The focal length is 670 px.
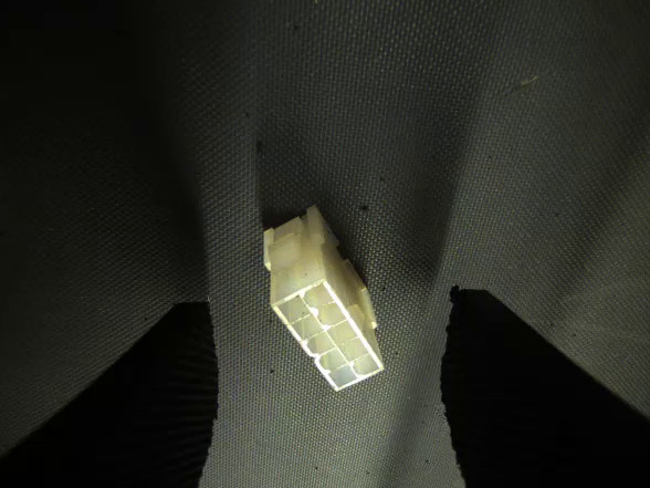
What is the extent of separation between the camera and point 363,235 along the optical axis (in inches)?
5.69

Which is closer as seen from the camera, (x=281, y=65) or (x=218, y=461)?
(x=281, y=65)

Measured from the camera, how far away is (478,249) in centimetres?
15.0

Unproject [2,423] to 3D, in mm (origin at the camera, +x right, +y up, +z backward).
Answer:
(-75, -42, -158)

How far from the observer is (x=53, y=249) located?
0.137 m

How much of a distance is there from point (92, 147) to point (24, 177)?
14 millimetres

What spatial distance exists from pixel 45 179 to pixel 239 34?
0.046 metres

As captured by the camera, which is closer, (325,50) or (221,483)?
(325,50)

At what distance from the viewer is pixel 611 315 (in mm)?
166

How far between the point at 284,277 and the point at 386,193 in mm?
28

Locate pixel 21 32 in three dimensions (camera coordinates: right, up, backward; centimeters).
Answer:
(-5.1, 3.6, -11.5)

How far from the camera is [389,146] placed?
13.4 centimetres

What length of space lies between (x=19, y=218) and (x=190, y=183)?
0.034m

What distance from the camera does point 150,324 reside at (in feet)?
0.492

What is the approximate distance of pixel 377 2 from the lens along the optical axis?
120mm

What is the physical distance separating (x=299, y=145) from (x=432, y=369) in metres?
0.071

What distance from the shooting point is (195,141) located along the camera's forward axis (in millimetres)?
127

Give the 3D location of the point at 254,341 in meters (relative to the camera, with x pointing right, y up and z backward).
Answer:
(-0.016, -0.022, -0.155)

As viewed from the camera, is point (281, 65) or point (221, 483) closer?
point (281, 65)

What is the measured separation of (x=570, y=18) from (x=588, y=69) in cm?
1.2

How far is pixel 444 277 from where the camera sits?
15.3cm
